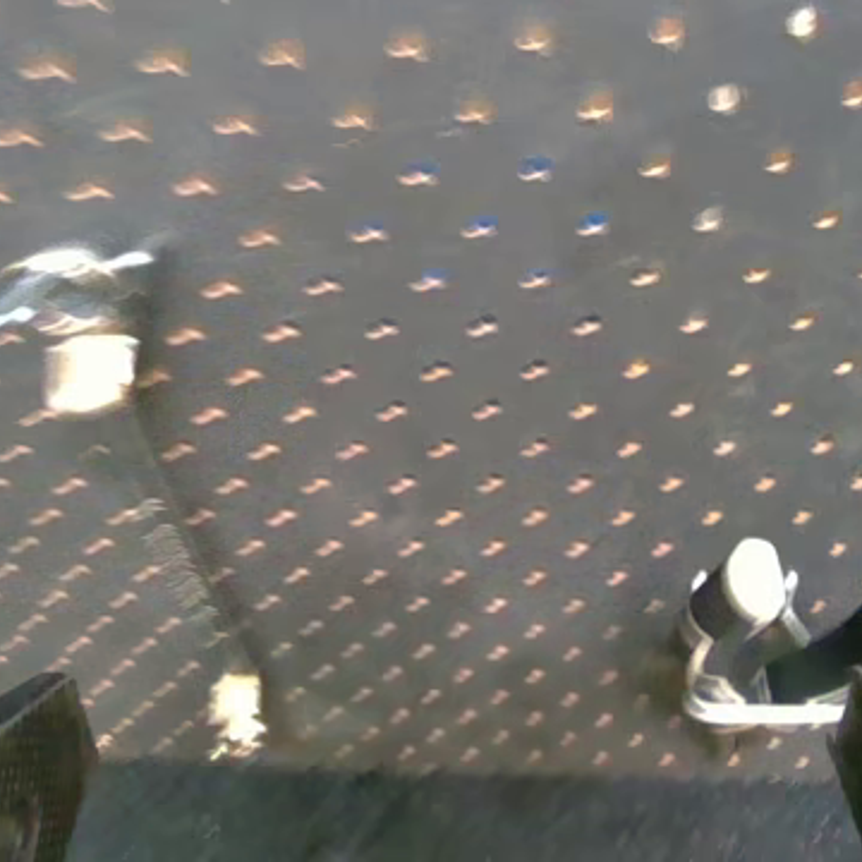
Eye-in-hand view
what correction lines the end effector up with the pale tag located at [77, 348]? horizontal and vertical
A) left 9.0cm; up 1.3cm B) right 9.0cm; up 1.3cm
A)
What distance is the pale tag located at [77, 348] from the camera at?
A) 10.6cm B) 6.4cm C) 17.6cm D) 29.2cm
C)
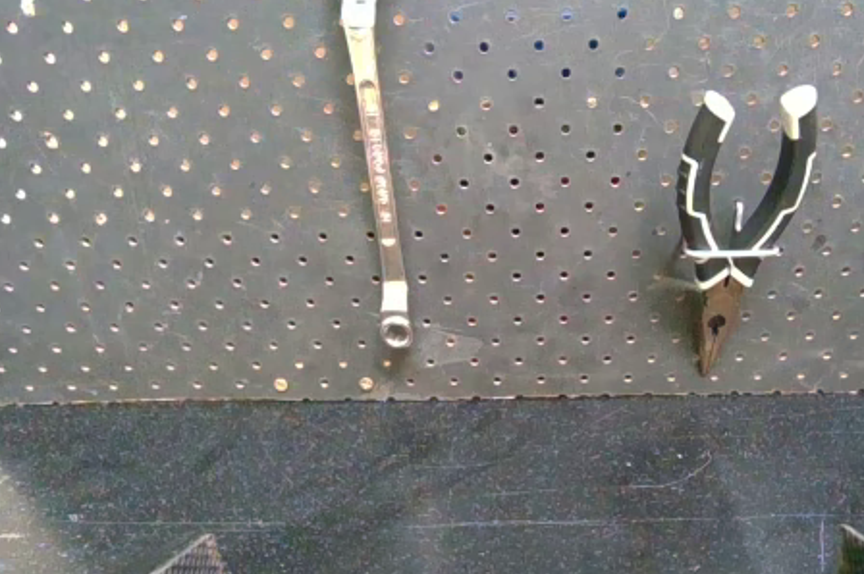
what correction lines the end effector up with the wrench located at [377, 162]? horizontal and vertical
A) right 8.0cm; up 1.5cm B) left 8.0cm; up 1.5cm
B)
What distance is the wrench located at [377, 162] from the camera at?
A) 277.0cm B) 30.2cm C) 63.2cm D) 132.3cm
B)
